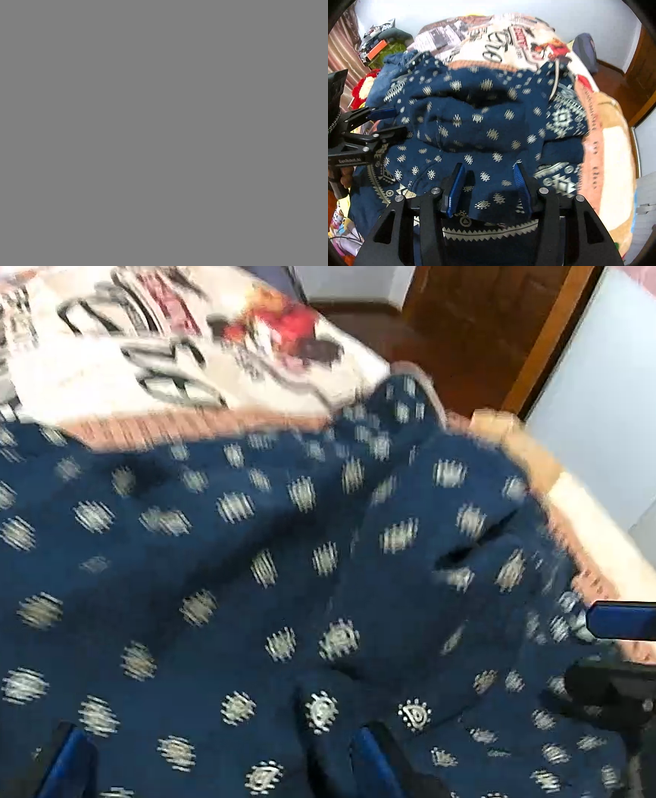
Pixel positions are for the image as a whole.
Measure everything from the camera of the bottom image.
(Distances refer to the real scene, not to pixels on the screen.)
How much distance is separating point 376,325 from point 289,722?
210.9cm

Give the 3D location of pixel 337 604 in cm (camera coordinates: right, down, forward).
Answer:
(0.4, 2.5, 16.2)

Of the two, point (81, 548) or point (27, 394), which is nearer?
point (81, 548)

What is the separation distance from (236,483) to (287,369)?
238mm

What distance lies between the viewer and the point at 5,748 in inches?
3.99

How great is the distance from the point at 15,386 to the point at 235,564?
9.36 inches

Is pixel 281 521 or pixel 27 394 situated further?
pixel 27 394

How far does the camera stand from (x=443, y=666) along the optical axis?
0.534ft

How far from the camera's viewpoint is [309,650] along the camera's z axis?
156mm

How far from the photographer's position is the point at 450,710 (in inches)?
6.26

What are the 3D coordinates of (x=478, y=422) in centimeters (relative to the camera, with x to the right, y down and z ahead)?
(14.5, -10.6, 42.0)

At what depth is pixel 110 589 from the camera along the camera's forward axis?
0.419ft

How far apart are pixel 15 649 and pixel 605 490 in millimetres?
1264

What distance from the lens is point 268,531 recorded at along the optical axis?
0.163 metres

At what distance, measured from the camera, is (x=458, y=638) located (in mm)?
165

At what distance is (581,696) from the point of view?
16.0 centimetres

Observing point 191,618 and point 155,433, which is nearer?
point 191,618

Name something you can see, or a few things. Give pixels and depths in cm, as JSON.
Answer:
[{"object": "large navy garment", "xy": [220, 579], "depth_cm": 15.0}]
